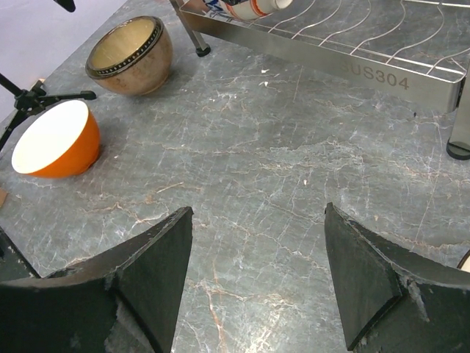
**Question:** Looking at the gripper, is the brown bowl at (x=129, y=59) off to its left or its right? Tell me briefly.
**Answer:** Pretty sure it's left.

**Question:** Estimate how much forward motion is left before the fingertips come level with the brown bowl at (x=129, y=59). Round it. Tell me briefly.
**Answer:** Estimated 30 centimeters.

